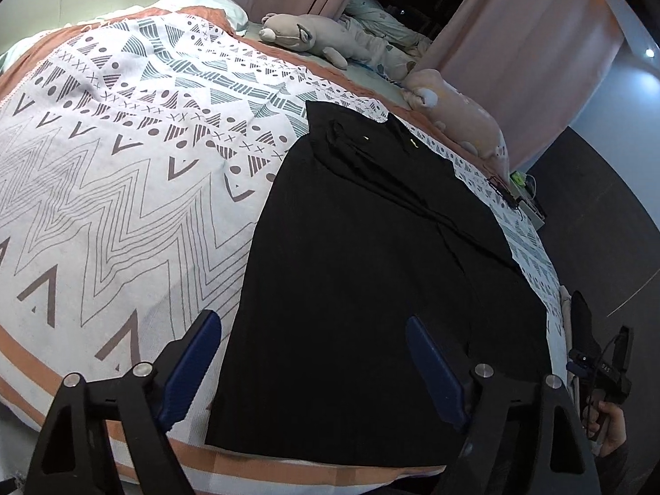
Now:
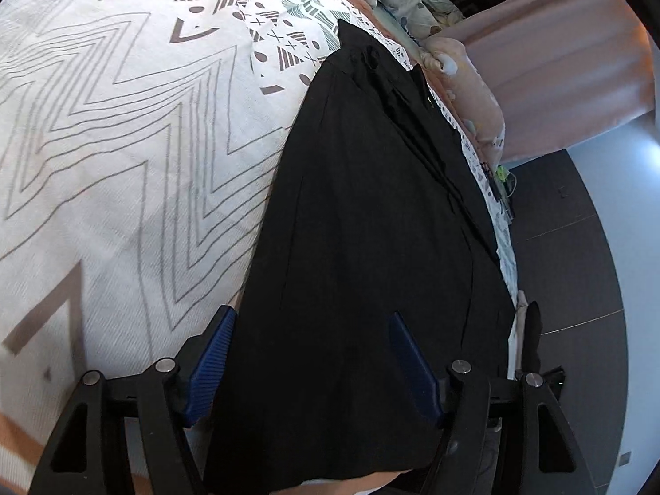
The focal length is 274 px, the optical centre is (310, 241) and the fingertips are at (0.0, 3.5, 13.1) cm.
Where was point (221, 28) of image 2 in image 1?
[200, 159]
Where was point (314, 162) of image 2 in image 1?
[277, 241]
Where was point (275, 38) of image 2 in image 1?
[246, 147]
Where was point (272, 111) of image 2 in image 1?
[243, 212]
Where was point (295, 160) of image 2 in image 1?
[263, 244]
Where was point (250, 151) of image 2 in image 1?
[231, 243]
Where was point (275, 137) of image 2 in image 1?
[247, 230]
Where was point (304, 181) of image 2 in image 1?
[271, 255]
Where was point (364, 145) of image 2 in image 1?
[324, 216]
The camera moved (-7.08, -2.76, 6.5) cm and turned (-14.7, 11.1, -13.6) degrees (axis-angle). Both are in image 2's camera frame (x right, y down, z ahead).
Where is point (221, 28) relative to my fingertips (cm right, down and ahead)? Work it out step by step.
Match in image 1: (200, 159)
Lens distortion: too large to triangulate
Depth by eye: about 15.2 cm
Right of the camera: about -6.7 cm
Down from the camera: about -16.1 cm
From the fingertips = (right, down, depth) - fingertips = (-6.7, -16.1, 15.2) - (0.0, 3.5, 13.1) = (-6.7, -19.6, 2.1) cm
Between the fingers? no
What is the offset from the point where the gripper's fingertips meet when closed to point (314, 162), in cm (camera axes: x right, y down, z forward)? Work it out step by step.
Match in image 1: (277, 241)
Lens distortion: small
Corrected for the turn = (277, 241) rotated by (14.7, -11.1, 13.6) degrees = (229, 153)
Disparity in x = 229 - 314 = -85 px
Pixels from centre = 229 - 310 = -81 px
Depth = (focal length * move right - pixels from centre * move ahead) / disparity = (274 * (-7.08) - (-81) * 6.5) / (-85) = (-1939.92 - (-526.5)) / (-85) = -1413.42 / (-85) = 16.6 cm
Right of the camera = (x - centre x) * depth / focal length = (314 - 310) * 16.6 / 274 = 0.2 cm
Down from the camera = (y - centre y) * depth / focal length = (162 - 241) * 16.6 / 274 = -4.8 cm
From the fingertips = (right, down, depth) - fingertips = (0.2, -4.8, 16.6) - (0.0, 3.5, 13.1) = (0.2, -8.3, 3.5) cm
Between the fingers? no
